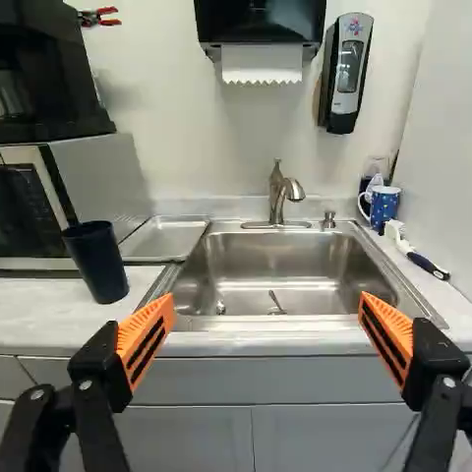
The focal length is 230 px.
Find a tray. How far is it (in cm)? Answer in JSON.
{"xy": [166, 239], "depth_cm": 78.8}
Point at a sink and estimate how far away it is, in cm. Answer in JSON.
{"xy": [275, 255], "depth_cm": 87.3}
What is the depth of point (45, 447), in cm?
9.2
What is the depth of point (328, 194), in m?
0.937
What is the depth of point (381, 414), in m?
0.519
